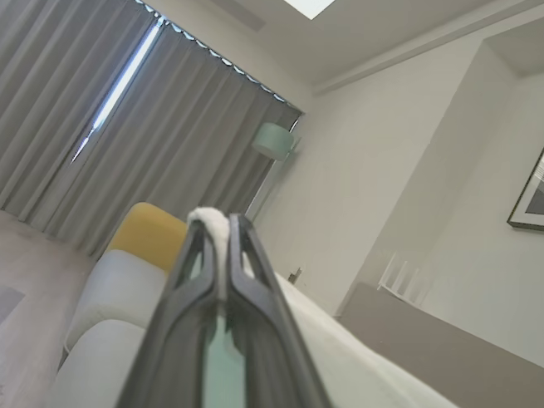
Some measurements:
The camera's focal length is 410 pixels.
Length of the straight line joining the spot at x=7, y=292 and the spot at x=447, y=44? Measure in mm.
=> About 2539 mm.
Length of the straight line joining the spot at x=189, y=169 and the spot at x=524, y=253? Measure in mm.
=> About 2502 mm.
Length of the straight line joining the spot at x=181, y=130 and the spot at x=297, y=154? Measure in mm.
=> About 998 mm.
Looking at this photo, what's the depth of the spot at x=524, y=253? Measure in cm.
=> About 155.6 cm.
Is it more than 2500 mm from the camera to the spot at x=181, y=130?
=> Yes.
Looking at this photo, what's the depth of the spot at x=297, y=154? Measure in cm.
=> About 333.4 cm.
